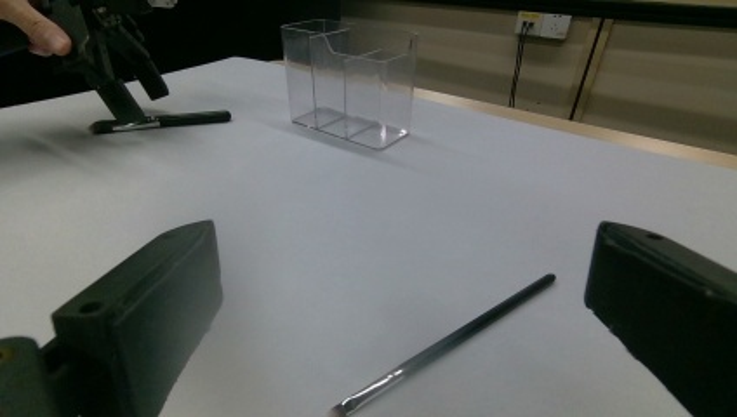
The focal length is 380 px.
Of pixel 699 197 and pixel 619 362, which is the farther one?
pixel 699 197

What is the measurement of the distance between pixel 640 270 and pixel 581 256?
0.624ft

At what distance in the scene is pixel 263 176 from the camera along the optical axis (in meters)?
0.33

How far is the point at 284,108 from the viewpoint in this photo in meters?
0.46

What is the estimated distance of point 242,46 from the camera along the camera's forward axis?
1.06 meters

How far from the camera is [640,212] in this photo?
284 millimetres

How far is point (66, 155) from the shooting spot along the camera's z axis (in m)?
0.36

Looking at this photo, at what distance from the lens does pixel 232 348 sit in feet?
0.61

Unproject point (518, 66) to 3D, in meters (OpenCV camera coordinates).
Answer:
(0.563, -0.523, 1.398)

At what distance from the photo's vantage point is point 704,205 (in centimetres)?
29.3

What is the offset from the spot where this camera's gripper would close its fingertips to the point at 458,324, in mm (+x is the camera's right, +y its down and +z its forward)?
(39, 55, 86)

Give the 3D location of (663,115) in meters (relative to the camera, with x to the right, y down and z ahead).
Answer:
(0.966, -0.301, 1.224)

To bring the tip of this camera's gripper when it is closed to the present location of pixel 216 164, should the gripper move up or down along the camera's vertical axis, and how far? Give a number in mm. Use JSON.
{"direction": "up", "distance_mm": 46}

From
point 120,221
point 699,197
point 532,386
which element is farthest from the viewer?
point 699,197

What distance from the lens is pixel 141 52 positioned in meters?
0.41

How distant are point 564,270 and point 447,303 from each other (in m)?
0.08

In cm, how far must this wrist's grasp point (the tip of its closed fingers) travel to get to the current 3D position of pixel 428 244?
14.6

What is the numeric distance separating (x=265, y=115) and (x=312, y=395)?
13.83 inches

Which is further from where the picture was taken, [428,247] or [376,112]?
[376,112]

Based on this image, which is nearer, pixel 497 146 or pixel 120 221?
pixel 120 221

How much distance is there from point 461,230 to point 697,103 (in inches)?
53.32

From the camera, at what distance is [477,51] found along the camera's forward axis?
144.8cm

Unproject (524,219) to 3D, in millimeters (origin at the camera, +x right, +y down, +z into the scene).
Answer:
(115, 9, 276)

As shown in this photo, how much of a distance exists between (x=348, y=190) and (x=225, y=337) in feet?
0.50

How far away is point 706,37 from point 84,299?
5.061 feet

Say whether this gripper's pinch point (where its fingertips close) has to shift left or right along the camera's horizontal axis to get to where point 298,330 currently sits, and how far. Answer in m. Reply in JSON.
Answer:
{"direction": "left", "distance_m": 0.045}

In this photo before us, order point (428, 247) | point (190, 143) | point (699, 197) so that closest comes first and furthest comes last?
point (428, 247) < point (699, 197) < point (190, 143)
